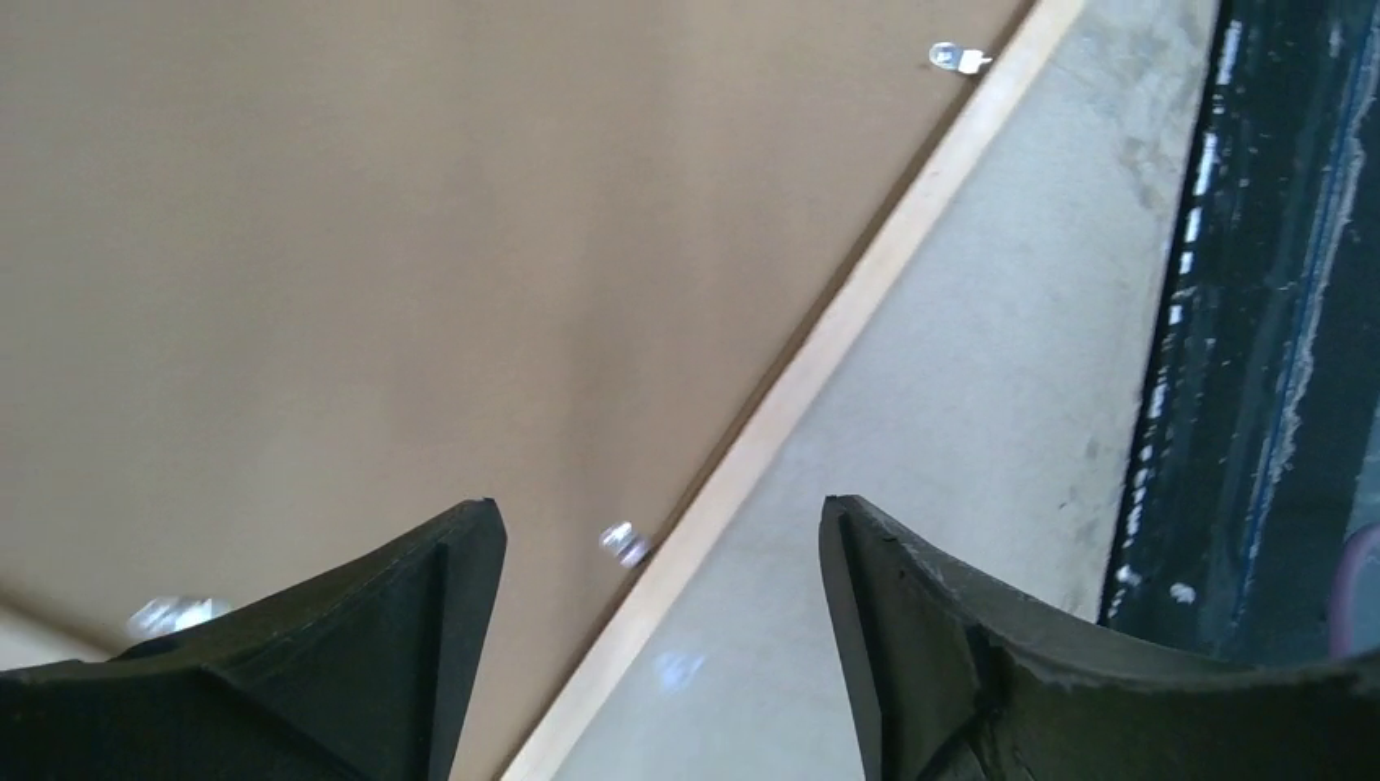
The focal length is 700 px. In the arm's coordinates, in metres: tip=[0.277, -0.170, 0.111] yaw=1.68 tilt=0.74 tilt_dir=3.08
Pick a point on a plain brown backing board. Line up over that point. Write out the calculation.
Plain brown backing board: pixel (428, 243)
Where the gripper would land: (635, 442)
Error right in the image: about -0.063 m
Error up in the image: about 0.064 m
Image right, in the arm's axes = (cos(yaw), sin(yaw)) = (cos(1.68), sin(1.68)) = (-0.109, 0.994)
Image up, in the arm's axes = (-sin(yaw), cos(yaw)) = (-0.994, -0.109)
Move = error right * image right + error up * image up = -0.063 * (-0.109, 0.994) + 0.064 * (-0.994, -0.109) = (-0.057, -0.070) m
Target = tip + move = (0.277, -0.170) + (-0.057, -0.070) = (0.220, -0.240) m
Distance to move = sqrt((-0.057)^2 + (-0.070)^2) = 0.090 m
Lined up already (within 0.02 m)? 0.090 >= 0.02, so no
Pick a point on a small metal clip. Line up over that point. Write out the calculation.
Small metal clip: pixel (951, 57)
Where the gripper would land: (635, 442)
Error right in the image: about 0.110 m
Error up in the image: about 0.133 m
Image right, in the arm's axes = (cos(yaw), sin(yaw)) = (cos(1.68), sin(1.68)) = (-0.109, 0.994)
Image up, in the arm's axes = (-sin(yaw), cos(yaw)) = (-0.994, -0.109)
Move = error right * image right + error up * image up = 0.110 * (-0.109, 0.994) + 0.133 * (-0.994, -0.109) = (-0.144, 0.095) m
Target = tip + move = (0.277, -0.170) + (-0.144, 0.095) = (0.133, -0.075) m
Distance to move = sqrt((-0.144)^2 + 0.095^2) = 0.173 m
Lined up already (within 0.02 m)? 0.173 >= 0.02, so no
